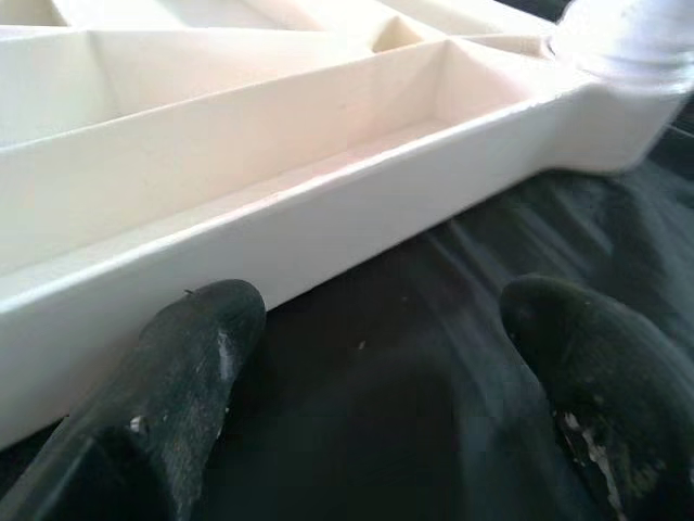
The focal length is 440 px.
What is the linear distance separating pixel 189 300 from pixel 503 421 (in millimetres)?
73

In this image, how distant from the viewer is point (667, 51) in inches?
5.81

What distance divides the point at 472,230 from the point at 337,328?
6.4 cm

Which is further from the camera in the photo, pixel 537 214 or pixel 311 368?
pixel 537 214

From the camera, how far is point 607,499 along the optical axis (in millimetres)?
67

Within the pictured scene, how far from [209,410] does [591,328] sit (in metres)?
0.063

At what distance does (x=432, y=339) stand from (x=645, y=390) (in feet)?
0.212

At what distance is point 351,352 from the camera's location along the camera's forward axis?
10.6cm

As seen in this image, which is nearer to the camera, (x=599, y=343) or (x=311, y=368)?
(x=599, y=343)

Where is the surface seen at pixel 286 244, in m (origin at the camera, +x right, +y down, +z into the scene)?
(-0.013, -0.002, 0.094)

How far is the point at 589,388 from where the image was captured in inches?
2.70

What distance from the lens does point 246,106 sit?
0.131m

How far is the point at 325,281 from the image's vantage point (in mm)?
120

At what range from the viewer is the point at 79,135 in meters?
0.107

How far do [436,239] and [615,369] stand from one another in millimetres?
81

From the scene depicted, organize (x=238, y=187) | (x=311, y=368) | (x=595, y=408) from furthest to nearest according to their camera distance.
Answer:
(x=238, y=187) > (x=311, y=368) > (x=595, y=408)

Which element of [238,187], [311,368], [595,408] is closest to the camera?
[595,408]

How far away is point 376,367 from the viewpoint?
0.111 meters

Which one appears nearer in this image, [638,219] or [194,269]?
[194,269]

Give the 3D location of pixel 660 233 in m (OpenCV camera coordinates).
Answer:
(0.109, -0.007, 0.152)

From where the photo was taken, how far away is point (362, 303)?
4.64 inches

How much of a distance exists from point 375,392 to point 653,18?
15.2 centimetres

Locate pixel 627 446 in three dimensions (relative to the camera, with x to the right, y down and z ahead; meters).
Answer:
(0.040, 0.027, 0.063)
